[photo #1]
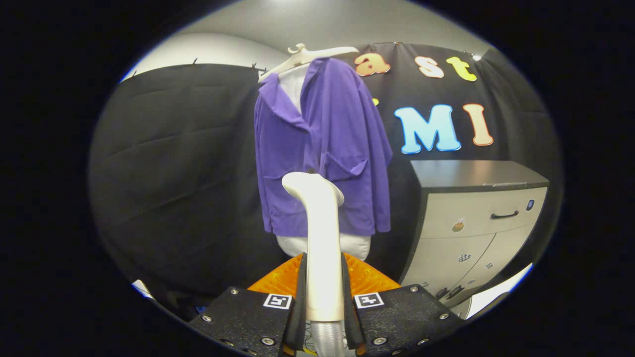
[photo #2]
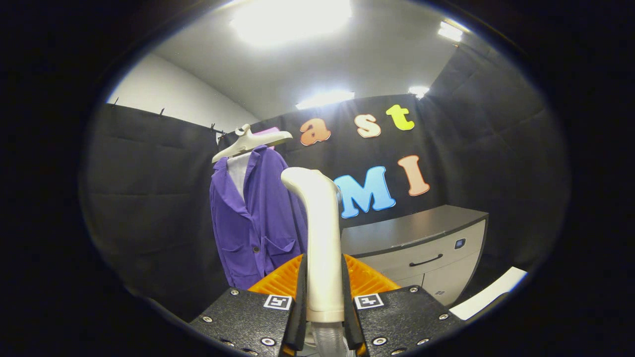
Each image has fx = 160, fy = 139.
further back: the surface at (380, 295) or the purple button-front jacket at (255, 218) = the purple button-front jacket at (255, 218)
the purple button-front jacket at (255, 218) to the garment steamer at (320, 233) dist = 42.4 centimetres
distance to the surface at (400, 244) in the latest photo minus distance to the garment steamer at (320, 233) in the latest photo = 28.9 centimetres
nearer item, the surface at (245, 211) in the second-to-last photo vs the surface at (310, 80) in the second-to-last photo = the surface at (310, 80) in the second-to-last photo
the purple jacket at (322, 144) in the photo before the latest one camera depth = 37.7 centimetres
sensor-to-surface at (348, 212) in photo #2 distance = 101.4 centimetres
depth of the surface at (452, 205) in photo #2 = 80.1 centimetres
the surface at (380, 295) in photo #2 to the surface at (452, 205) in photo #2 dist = 109.6 centimetres
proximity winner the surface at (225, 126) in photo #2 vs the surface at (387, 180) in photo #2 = the surface at (387, 180) in photo #2
